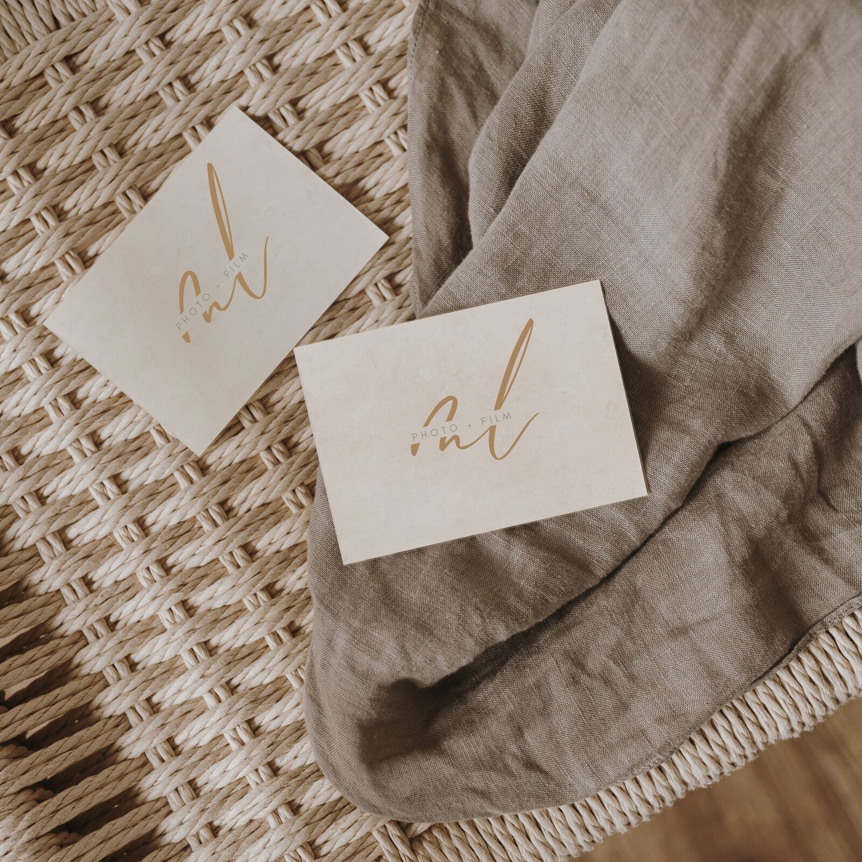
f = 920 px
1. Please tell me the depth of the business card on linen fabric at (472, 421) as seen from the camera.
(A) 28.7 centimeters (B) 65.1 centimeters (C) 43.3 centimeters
C
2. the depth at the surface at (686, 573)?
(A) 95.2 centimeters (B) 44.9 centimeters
B
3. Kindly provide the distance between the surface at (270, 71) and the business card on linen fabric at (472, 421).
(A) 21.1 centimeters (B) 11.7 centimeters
A
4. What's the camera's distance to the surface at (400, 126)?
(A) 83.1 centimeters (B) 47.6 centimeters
B
